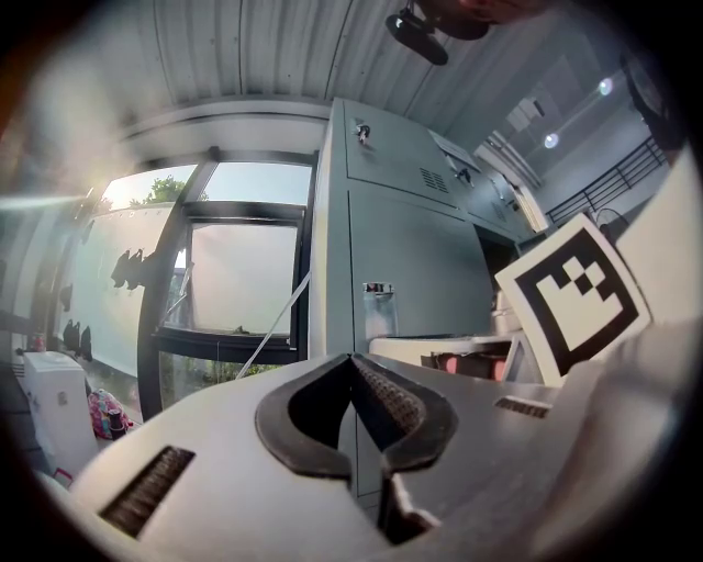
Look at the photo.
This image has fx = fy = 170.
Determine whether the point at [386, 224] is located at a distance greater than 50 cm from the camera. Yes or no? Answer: no
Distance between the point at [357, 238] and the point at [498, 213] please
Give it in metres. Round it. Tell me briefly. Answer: The real-world distance between the point at [357, 238] and the point at [498, 213] is approximately 0.50 m.
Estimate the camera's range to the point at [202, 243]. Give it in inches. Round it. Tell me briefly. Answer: Relative to the camera, the point at [202, 243] sits at a depth of 35 in.
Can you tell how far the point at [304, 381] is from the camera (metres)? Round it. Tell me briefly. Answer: The point at [304, 381] lies at roughly 0.07 m from the camera.
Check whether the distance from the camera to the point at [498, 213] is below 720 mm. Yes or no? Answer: yes
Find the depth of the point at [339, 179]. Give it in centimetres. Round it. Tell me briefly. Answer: From where the picture was taken, the point at [339, 179] is about 24 cm away.
